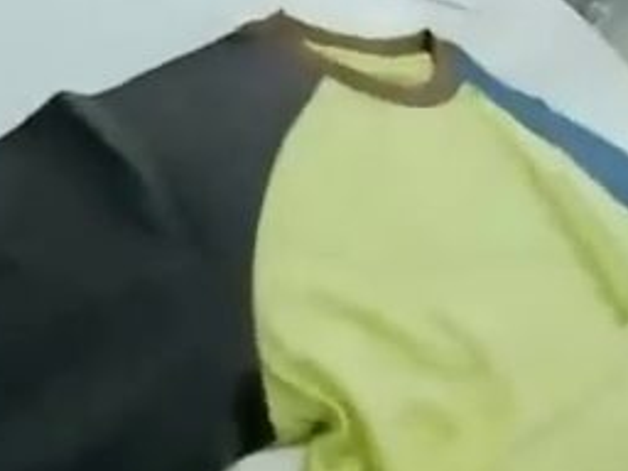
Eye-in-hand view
Is the brown collar at column 379, row 62 nearer to the camera than the garment at column 477, row 317, or the other way round? Answer: The garment.
camera to the spot at column 440, row 295 distance pls
[centimetres] Answer: Approx. 19.2 centimeters.
How far does the spot at column 165, row 302 lie from the point of view of this shot, in centimetres? Answer: Approx. 14.6 centimeters.
what depth is the spot at column 33, row 325 at
[centimetres] Answer: Approx. 12.6 centimeters.
I'd like the distance from the camera to the spot at column 499, row 212. [centimetres] Answer: Approx. 24.8 centimeters.
Estimate the camera's range to the spot at column 57, row 366. [centimetres] Answer: Approx. 12.2 centimeters.
depth from camera for the spot at column 344, row 15
[centimetres] Answer: Approx. 33.5 centimeters.
